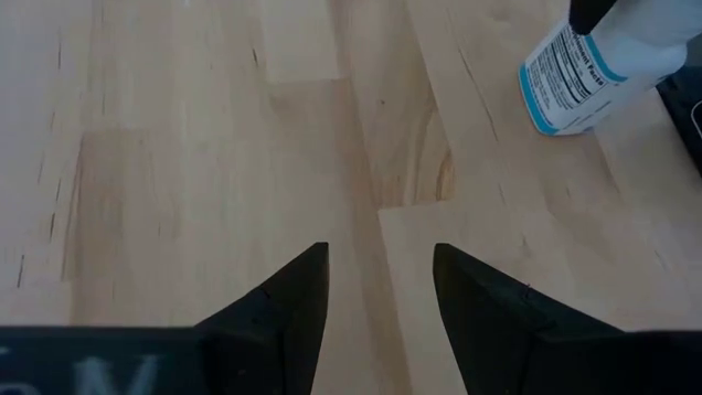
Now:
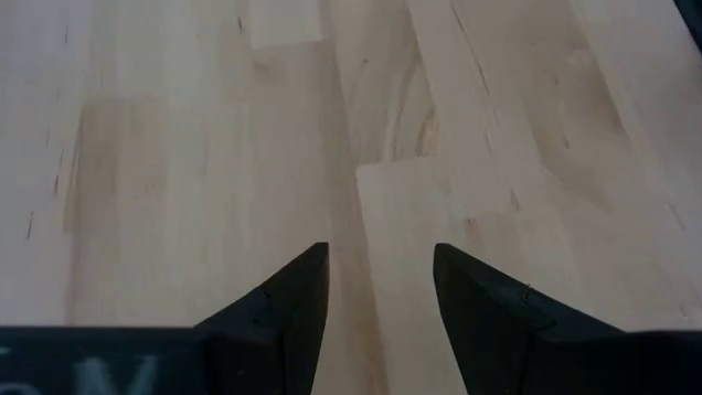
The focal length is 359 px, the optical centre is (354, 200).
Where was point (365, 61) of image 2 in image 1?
[383, 102]
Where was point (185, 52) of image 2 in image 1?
[197, 82]
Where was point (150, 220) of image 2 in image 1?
[164, 263]
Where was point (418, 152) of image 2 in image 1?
[437, 196]
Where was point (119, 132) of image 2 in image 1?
[126, 166]
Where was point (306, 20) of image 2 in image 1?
[323, 57]
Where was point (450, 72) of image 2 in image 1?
[463, 118]
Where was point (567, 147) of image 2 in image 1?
[569, 194]
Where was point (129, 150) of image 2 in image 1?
[138, 186]
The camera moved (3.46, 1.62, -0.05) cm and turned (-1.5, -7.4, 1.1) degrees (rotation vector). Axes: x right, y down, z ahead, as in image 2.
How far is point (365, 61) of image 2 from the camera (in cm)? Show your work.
Match in image 1: (383, 102)
Lens distortion: small
Without the rotation = (383, 102) rotated by (1.5, 7.4, -1.1) degrees = (429, 89)
Shift in x = 429 - 365 = 64 px
Pixels from centre = 429 - 354 = 75 px
Depth = (focal length · move right - pixels from centre · move ahead) / shift = (359 · 3.46 - 75 · (-0.05)) / 64 = (1242.14 - (-3.75)) / 64 = 1245.89 / 64 = 19.5 cm
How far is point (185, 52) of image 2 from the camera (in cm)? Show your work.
Match in image 1: (197, 82)
Lens distortion: small
Without the rotation = (197, 82) rotated by (1.5, 7.4, -1.1) degrees = (246, 80)
Shift in x = 246 - 185 = 61 px
Pixels from centre = 246 - 354 = -108 px
Depth = (focal length · move right - pixels from centre · move ahead) / shift = (359 · 3.46 - (-108) · (-0.05)) / 61 = (1242.14 - 5.4) / 61 = 1236.74 / 61 = 20.3 cm
